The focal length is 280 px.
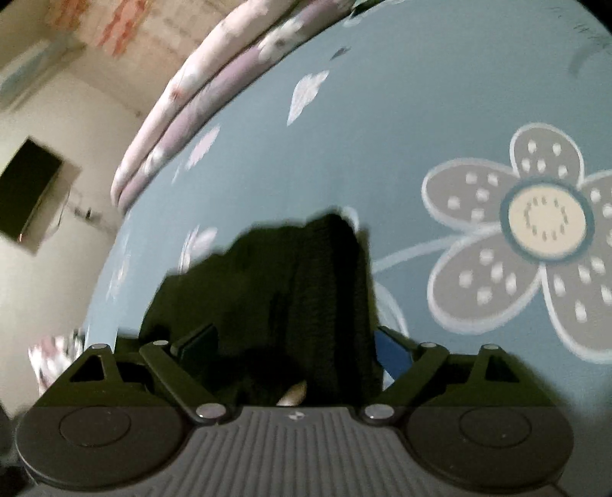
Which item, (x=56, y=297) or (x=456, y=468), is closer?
(x=456, y=468)

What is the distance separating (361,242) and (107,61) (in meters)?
3.13

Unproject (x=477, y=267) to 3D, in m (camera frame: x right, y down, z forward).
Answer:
(0.094, 0.002, 0.128)

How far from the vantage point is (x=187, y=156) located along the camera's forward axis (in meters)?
0.74

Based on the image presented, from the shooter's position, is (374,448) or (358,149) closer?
(374,448)

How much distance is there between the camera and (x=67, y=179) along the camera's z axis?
61.89 inches

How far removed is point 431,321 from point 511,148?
0.12m

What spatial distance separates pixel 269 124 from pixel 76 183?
2.09m

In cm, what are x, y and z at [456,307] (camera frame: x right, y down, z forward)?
(8.2, 2.2, 12.9)

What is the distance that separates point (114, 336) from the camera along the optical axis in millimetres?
575

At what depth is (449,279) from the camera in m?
0.14

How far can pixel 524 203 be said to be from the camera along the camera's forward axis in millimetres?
118

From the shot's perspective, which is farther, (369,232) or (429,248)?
(369,232)

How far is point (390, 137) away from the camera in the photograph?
0.690 feet

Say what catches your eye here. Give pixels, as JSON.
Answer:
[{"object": "black garment", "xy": [306, 291]}]

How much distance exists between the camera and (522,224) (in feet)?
0.38

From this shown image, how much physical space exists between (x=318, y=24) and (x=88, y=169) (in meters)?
2.07

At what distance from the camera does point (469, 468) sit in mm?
34
